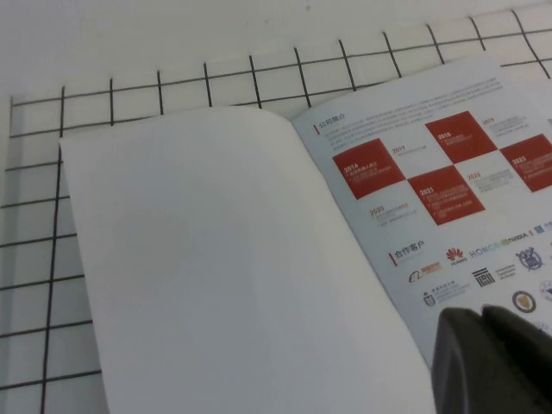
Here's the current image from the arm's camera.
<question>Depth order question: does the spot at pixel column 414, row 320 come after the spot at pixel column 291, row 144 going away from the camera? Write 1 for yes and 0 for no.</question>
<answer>0</answer>
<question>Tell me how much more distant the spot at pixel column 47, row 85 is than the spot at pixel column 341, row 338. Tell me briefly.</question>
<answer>Close to 0.173 m.</answer>
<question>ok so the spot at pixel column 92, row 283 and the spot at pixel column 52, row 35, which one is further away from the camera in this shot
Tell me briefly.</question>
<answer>My answer is the spot at pixel column 52, row 35.</answer>
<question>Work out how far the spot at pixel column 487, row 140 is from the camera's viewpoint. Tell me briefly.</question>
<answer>Around 0.469 m.</answer>
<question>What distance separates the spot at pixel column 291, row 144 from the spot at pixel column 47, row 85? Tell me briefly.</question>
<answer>Close to 0.268 m.</answer>
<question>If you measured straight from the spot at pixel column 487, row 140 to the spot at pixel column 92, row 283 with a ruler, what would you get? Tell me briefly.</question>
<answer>Close to 0.362 m.</answer>
